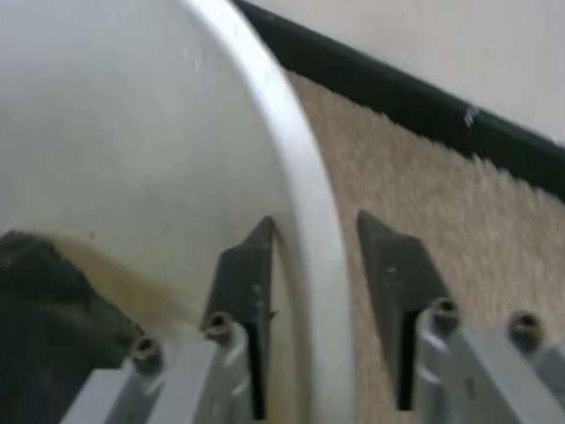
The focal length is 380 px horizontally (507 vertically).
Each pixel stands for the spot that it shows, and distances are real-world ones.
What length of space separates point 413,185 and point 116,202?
32.2 centimetres

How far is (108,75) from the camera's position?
0.535 ft

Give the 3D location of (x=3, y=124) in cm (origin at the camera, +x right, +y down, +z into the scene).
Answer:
(-12.8, -3.0, 17.5)

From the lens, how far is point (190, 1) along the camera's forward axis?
0.133m

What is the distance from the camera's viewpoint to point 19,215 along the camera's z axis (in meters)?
0.192

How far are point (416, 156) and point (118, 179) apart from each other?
0.339 meters

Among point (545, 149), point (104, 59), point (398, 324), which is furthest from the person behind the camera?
point (545, 149)

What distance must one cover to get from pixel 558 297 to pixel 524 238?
0.051 meters

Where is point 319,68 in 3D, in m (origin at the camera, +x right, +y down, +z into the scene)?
(0.046, -0.134, 0.468)

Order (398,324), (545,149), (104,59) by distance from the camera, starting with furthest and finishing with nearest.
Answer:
1. (545,149)
2. (104,59)
3. (398,324)

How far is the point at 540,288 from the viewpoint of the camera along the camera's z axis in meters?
0.367

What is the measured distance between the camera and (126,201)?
19.0cm

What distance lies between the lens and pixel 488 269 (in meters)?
0.376

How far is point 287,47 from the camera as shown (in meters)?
0.475

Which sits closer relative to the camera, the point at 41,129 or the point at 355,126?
the point at 41,129

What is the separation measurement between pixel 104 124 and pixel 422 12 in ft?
1.055

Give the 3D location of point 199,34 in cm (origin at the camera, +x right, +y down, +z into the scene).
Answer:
(-3.0, -4.8, 13.6)

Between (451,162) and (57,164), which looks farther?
(451,162)

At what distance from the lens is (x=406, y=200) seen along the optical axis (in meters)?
0.412

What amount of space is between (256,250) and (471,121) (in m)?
0.376

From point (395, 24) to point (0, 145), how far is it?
1.174ft

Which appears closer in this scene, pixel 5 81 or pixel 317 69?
pixel 5 81

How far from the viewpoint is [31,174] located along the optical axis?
18.6 cm
